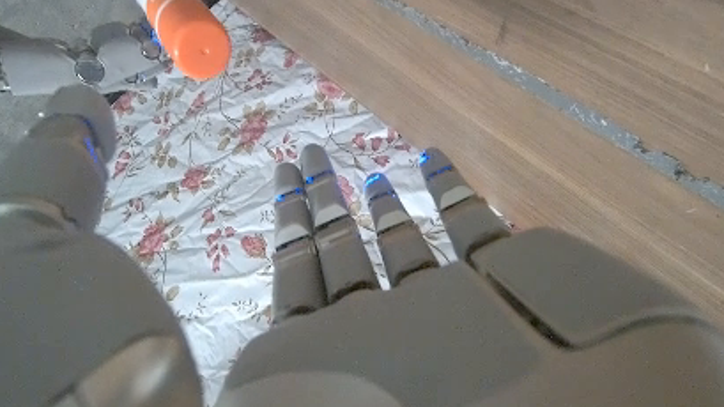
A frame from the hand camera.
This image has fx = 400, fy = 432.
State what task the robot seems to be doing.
Possibly handling an orange-ended object over a cloth.
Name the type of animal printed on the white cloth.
No animals; it's printed with flowers.
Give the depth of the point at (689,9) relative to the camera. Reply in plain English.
Roughly 18.1 cm.
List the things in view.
Robot hands, floral cloth, orange-ended cylindrical object, wood-look surface.
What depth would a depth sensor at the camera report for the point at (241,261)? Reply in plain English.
Close to 58.8 cm.
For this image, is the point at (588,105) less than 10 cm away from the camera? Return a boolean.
false
